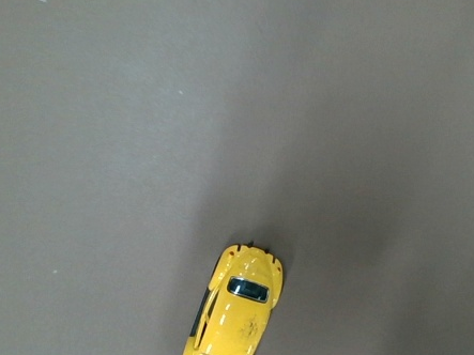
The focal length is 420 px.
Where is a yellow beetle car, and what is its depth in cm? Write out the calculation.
Location: (241, 298)
Edge pixels: (200, 306), (263, 331)
Apparent size = √((263 - 200)² + (331 - 306)²) = 68 px
Real size ≈ 4.3 cm
Distance = focal length × real size / apparent size = 420 × 4.3 / 68 = 26.6 cm
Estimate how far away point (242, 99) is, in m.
0.258
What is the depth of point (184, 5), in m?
0.244
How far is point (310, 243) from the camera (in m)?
0.283
